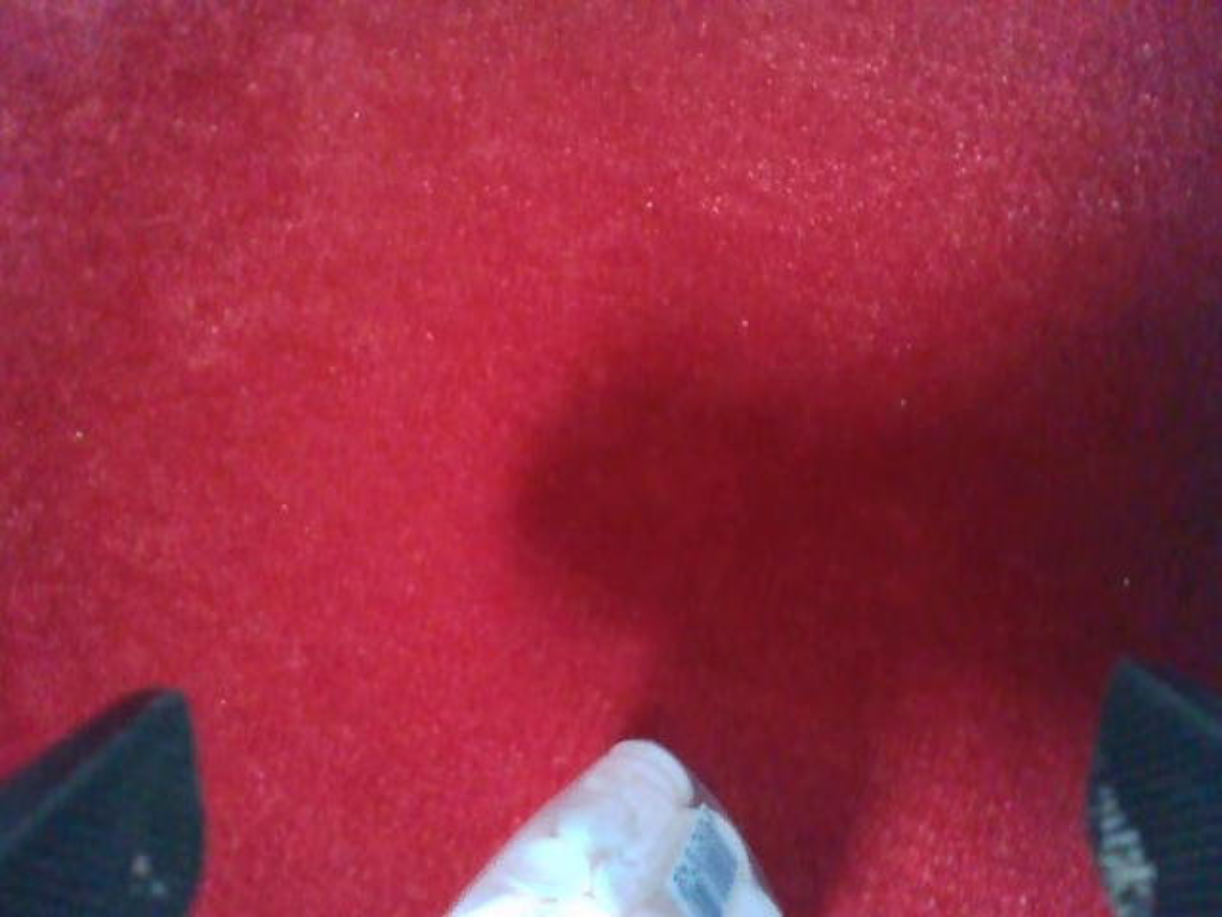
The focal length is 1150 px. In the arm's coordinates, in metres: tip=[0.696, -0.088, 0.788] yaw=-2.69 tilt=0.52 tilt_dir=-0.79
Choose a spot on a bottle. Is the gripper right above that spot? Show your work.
Bottle: pixel (621, 849)
Where the gripper would land: (695, 705)
Error right in the picture ≈ -0.003 m
Error up in the picture ≈ -0.009 m
Picture right, in the arm's axes = (cos(yaw), sin(yaw)) = (cos(-2.69), sin(-2.69)) = (-0.900, -0.436)
Picture up, in the arm's axes = (-sin(yaw), cos(yaw)) = (0.436, -0.900)
Move = error right · picture right + error up · picture up = -0.003 · (-0.900, -0.436) + (-0.009) · (0.436, -0.900) = (-0.001, 0.009) m
Goal = tip + move = (0.696, -0.088) + (-0.001, 0.009) = (0.695, -0.079) m
Length of the move = √((-0.001)² + 0.009²) = 0.009 m
Lined up (within 0.02 m)? 0.009 < 0.02, so yes
